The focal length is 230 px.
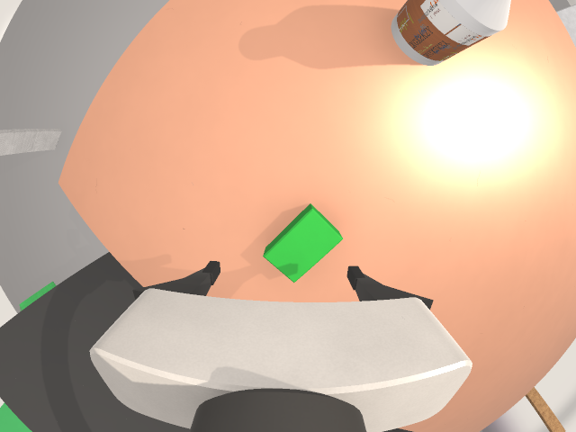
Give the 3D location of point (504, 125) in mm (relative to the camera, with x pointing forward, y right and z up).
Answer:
(164, 244, 102)

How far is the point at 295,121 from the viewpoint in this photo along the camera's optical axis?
0.178 metres

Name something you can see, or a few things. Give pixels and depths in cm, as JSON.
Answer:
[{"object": "bottle", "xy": [444, 29], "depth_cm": 9.6}, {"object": "block", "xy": [302, 243], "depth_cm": 18.0}]

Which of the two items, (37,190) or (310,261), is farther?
(37,190)

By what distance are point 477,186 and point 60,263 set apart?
2.337 metres

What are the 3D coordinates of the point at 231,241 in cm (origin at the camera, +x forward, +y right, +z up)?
(20.5, -5.1, -2.3)

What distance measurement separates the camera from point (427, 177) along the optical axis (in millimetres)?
185

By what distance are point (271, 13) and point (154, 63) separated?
120mm

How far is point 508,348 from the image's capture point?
254mm

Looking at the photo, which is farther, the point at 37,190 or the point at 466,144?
the point at 37,190

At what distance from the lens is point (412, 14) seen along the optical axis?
0.110 meters

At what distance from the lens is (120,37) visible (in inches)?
31.65

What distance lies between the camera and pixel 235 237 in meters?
0.204

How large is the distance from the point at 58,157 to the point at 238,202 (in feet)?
5.813

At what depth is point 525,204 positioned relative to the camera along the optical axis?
0.185m

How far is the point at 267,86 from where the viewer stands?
0.170 m

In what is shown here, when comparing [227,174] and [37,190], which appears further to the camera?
[37,190]

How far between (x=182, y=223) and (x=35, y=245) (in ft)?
8.036
